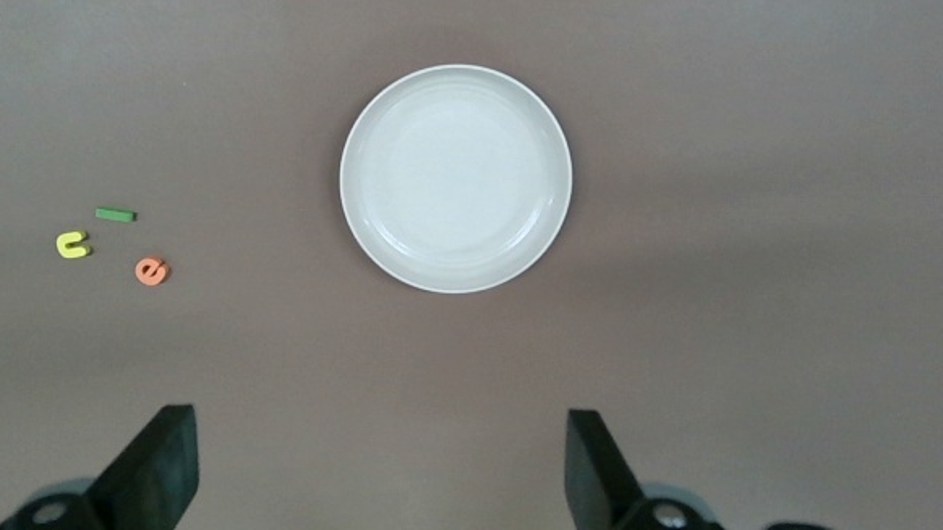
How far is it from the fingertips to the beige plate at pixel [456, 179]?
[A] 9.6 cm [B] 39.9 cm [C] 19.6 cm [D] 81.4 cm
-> [B] 39.9 cm
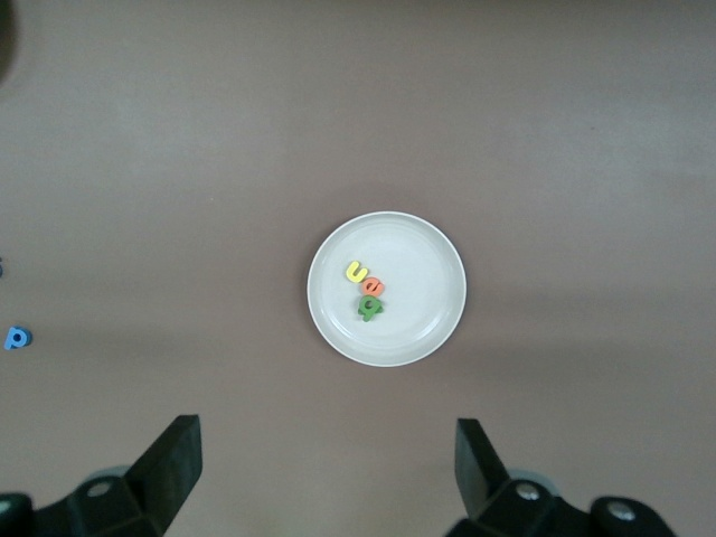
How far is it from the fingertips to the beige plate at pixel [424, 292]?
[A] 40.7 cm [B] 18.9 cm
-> [A] 40.7 cm
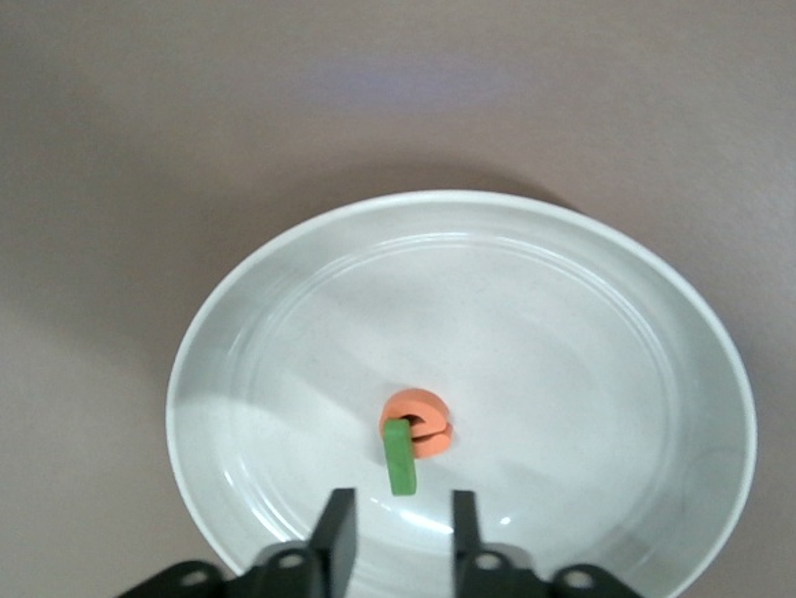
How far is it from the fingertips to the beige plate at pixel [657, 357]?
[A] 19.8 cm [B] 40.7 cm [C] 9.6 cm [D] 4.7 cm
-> [C] 9.6 cm
